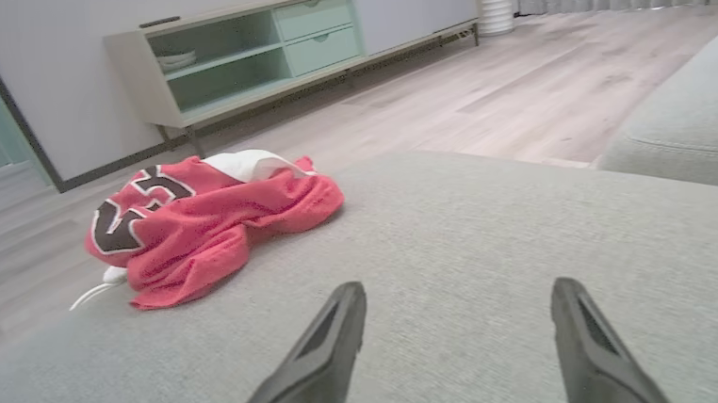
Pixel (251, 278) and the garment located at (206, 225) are 6 cm apart.
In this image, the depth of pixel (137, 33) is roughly 192 cm.
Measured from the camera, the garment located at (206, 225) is 37 cm away.
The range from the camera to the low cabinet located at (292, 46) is 229 cm.
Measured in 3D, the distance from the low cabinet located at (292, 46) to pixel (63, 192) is 114 cm.
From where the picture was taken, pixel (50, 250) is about 159 cm away.
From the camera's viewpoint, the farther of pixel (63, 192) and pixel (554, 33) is pixel (554, 33).
